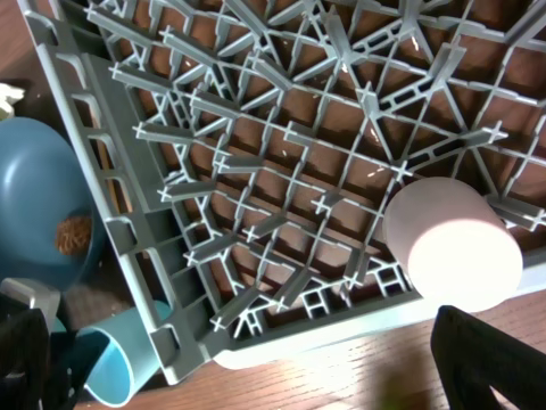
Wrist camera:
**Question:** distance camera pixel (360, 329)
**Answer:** Roughly 0.308 m.

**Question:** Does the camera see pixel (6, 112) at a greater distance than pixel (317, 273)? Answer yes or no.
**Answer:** Yes.

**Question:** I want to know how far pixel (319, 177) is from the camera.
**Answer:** Roughly 0.334 m.

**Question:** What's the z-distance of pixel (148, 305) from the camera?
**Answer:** Roughly 0.286 m.

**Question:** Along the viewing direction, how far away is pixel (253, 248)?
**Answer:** Roughly 0.339 m.

